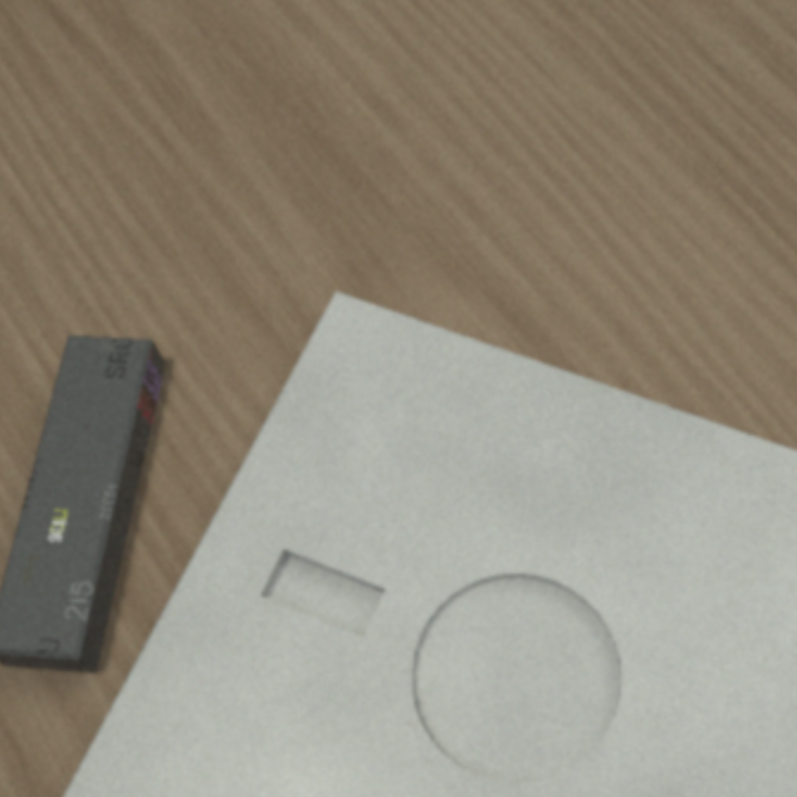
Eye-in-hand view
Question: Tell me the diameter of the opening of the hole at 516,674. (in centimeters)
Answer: 3.6

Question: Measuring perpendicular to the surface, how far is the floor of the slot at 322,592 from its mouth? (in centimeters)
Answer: 0.4

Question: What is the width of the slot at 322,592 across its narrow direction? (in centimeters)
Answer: 0.9

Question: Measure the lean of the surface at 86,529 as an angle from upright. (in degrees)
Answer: 90

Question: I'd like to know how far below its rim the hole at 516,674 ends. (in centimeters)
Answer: 0.3

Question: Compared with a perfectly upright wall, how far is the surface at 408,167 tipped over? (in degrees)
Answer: 90

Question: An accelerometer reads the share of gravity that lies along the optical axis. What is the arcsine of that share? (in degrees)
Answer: 63

